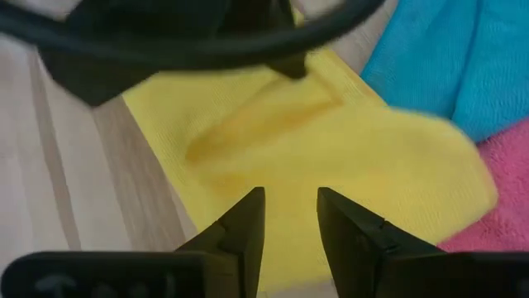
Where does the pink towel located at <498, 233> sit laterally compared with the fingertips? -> Right by 12.6 cm.
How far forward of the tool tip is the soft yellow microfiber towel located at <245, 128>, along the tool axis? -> Around 10.6 cm.
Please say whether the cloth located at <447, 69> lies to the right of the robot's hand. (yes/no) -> Yes.
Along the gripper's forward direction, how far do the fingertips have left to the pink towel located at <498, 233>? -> Around 3.3 cm.
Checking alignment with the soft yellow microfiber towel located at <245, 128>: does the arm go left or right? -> Left.
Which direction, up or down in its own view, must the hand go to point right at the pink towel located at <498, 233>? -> Down.
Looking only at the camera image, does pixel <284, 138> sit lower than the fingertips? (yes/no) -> No.
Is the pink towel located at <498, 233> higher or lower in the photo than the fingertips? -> Lower.
